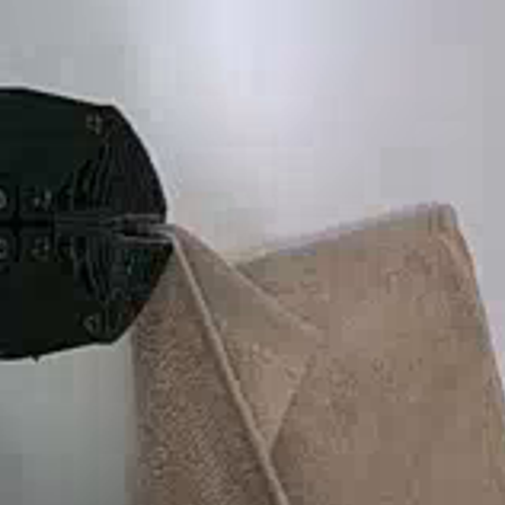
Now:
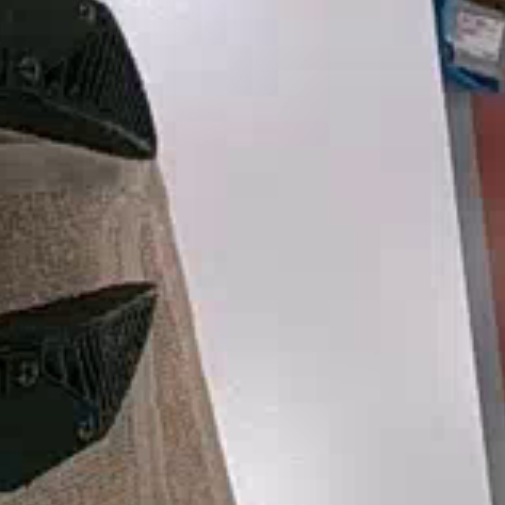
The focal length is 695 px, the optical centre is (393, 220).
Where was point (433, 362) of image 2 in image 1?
out of view
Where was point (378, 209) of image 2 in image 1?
out of view
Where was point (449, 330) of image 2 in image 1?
out of view
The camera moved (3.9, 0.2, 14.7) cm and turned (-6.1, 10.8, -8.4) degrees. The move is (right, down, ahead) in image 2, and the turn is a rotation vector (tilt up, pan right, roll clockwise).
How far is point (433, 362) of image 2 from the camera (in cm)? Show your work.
Match in image 1: out of view, so can't triangulate
Estimated depth ≈ 37.6 cm
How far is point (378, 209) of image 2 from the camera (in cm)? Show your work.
Match in image 1: out of view, so can't triangulate
Estimated depth ≈ 34.7 cm
